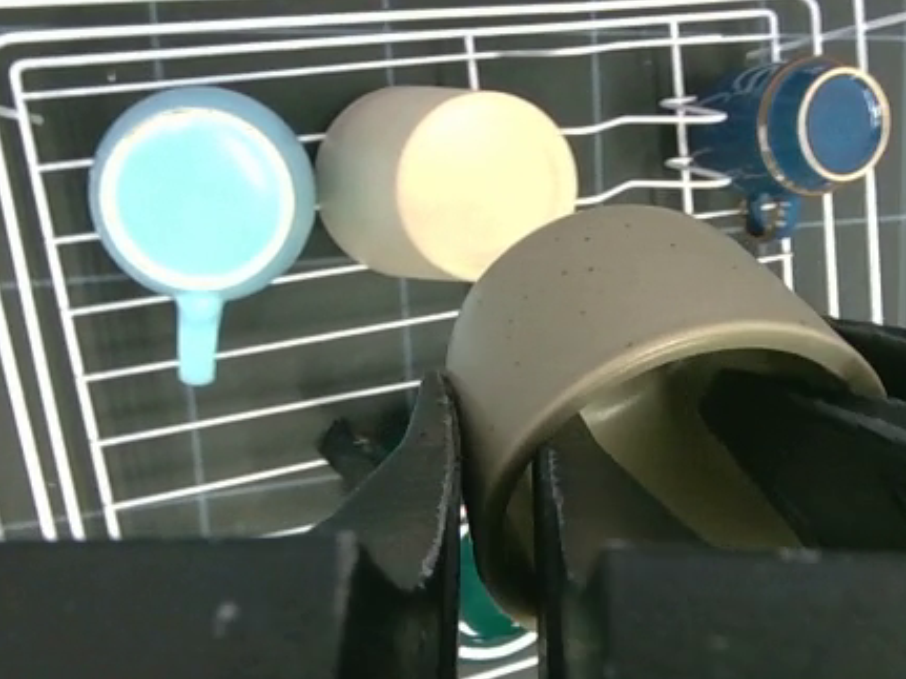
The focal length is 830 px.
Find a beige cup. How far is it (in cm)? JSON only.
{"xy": [438, 177], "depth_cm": 25.4}
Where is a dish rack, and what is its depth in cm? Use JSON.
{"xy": [26, 51], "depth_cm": 34.6}
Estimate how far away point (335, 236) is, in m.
0.365
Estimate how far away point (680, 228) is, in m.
0.133
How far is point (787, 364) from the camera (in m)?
0.131
